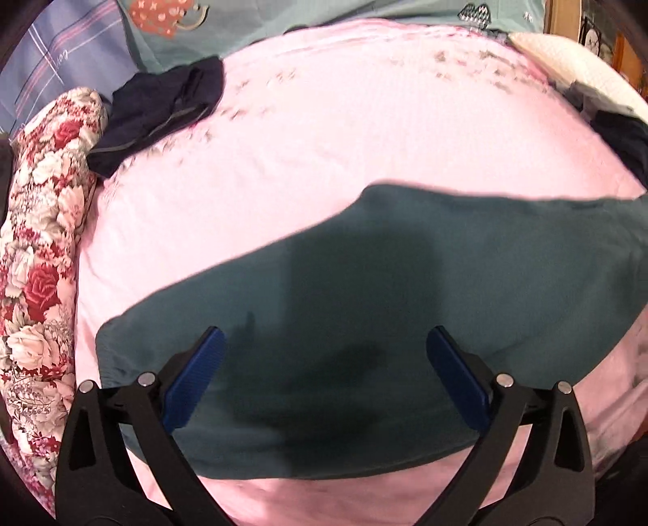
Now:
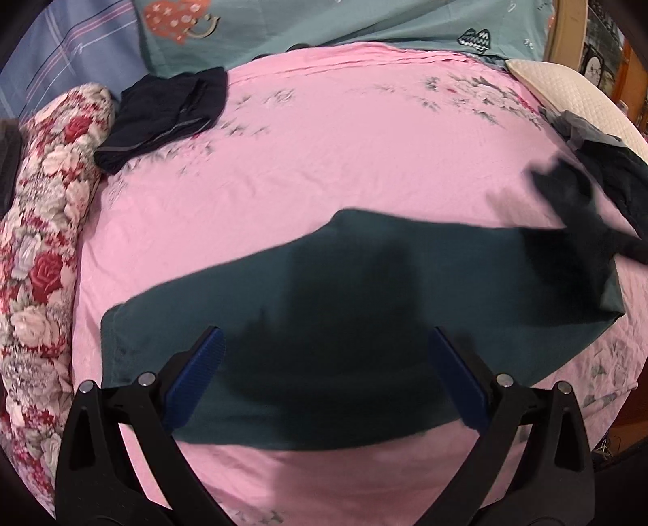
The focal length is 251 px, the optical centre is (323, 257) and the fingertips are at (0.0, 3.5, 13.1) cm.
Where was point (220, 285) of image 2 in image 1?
[229, 285]
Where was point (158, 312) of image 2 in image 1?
[158, 323]
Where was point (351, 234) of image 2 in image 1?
[382, 212]
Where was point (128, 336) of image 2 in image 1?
[125, 351]
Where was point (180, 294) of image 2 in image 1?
[181, 300]
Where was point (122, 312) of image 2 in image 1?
[119, 325]
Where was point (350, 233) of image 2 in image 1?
[381, 211]
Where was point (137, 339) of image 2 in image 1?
[135, 353]
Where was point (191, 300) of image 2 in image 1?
[195, 306]
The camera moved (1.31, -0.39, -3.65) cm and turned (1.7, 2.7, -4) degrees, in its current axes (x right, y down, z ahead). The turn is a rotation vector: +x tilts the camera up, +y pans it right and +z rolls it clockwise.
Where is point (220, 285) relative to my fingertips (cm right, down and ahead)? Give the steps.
Match in image 1: (229, 285)
Lens distortion: small
Corrected for the turn = (229, 285) rotated by (-1.7, -2.7, 4) degrees = (213, 286)
Parallax in x = 213 - 220 = -7 px, too small to triangulate
Depth ≈ 18.9 cm
Right of the camera ≈ -8.3 cm
Down from the camera ≈ 2.2 cm
Offset = (right, down, depth) - fingertips = (-8.3, 2.2, 18.9) - (0.0, 3.5, 13.1) = (-8.3, -1.3, 5.8) cm
Would closing now pinch that exact spot? no
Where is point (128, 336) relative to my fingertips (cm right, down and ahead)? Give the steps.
Match in image 1: (125, 351)
Lens distortion: large, but it mostly cancels out here
Corrected for the turn = (125, 351) rotated by (-1.7, -2.7, 4) degrees = (96, 348)
Parallax in x = 96 - 128 = -32 px
Pixels from centre = 96 - 323 = -227 px
Depth = (focal length × move right - pixels from centre × move ahead) / parallax = (251 × 1.31 - (-227) × (-3.65)) / (-32) = (328.81 - 828.55) / (-32) = -499.74 / (-32) = 15.6 cm
Right of the camera ≈ -16.6 cm
Down from the camera ≈ 6.7 cm
Offset = (right, down, depth) - fingertips = (-16.6, 6.7, 15.6) - (0.0, 3.5, 13.1) = (-16.6, 3.2, 2.5) cm
Would closing now pinch that exact spot? no
